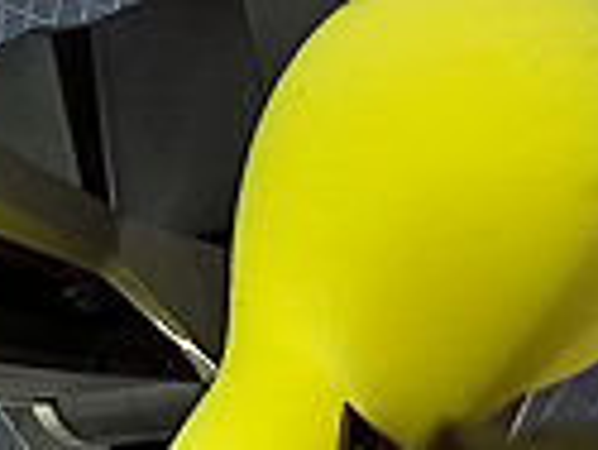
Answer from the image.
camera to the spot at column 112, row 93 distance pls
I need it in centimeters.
41.9 cm

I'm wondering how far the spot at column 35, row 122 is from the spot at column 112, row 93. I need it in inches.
2.9 in

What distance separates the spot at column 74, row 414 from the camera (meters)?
0.284 m

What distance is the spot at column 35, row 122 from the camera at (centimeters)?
40.2 cm

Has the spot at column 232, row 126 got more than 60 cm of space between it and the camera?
no

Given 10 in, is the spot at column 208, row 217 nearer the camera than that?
no

